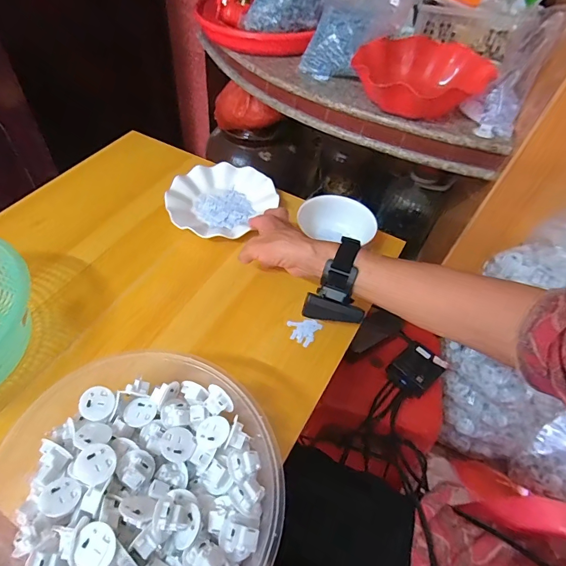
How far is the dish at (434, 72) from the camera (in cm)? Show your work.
Edges: (355, 71), (498, 71)
Real span ≈ 25.6 cm
Span in pixels = 498 - 355 = 143 px
Focal length ≈ 370 px
Depth = focal length * real span / span in pixels = 370 * 25.6 / 143 = 66.2 cm
